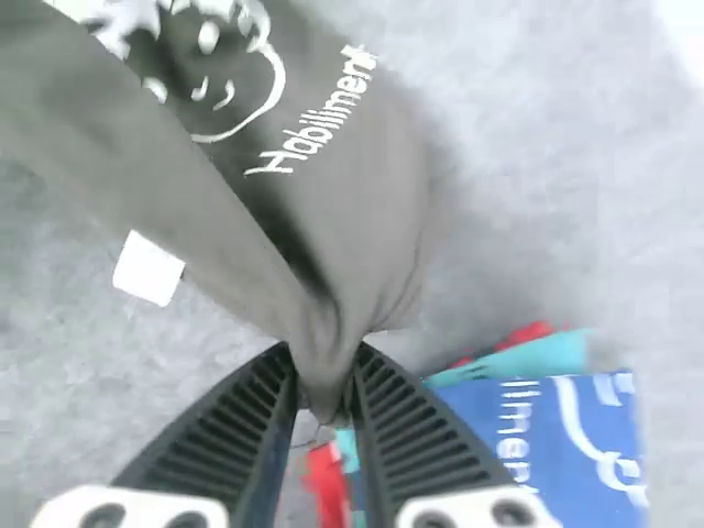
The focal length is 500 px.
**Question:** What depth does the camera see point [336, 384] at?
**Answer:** 12.6 centimetres

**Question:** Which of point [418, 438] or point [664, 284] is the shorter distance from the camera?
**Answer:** Point [418, 438]

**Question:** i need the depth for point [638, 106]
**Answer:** 35.5 centimetres

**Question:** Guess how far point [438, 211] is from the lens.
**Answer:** 31.9 centimetres

